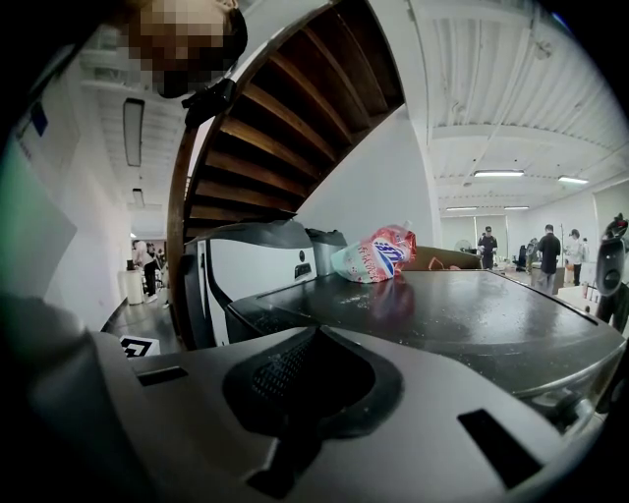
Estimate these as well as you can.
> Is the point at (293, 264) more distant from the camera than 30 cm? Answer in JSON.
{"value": true}
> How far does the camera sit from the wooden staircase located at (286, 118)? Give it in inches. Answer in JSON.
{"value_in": 38.1}
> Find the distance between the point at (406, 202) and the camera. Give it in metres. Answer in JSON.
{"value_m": 1.399}
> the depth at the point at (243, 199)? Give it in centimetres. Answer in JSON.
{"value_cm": 144.2}
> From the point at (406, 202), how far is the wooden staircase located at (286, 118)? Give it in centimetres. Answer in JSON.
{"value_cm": 138.7}
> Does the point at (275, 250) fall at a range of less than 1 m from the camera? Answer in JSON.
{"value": true}
